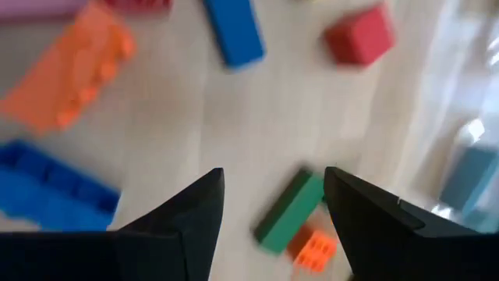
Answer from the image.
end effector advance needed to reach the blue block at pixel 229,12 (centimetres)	6.6
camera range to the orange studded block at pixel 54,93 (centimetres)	11.4
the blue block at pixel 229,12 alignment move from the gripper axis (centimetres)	left: 2.1, up: 7.4
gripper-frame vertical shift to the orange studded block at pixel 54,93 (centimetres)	up: 3.5
